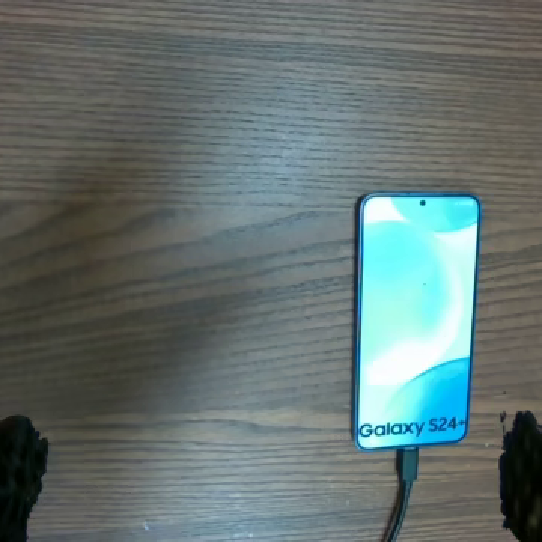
Along the direction of approach, how far does the phone at pixel <419, 228> lie ahead of the tips in inches?
Answer: 7.8
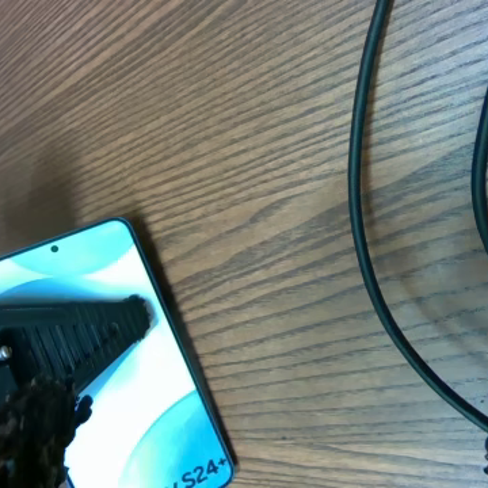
Along the direction of approach, how far does the phone at pixel <148, 442> lie ahead of the tips in inches?
Answer: 4.1
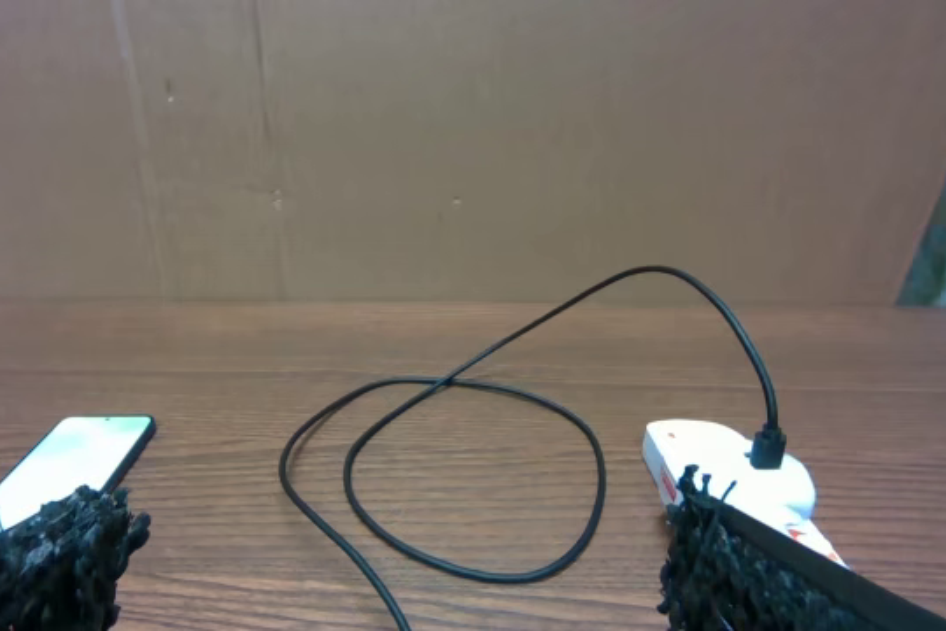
Along the direction of approach, how far does the white adapter at pixel <771, 493> lie ahead of the tips in inches?
Answer: 5.9
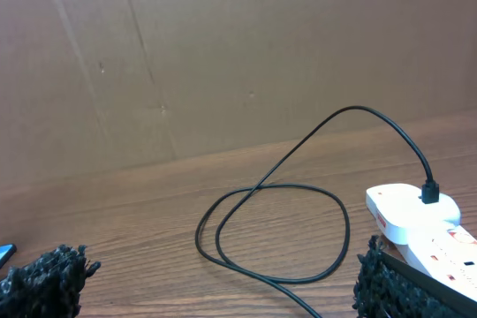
Along the direction of approach, how far does the white adapter at pixel <442, 251> lie ahead of the tips in inches?
Answer: 5.4
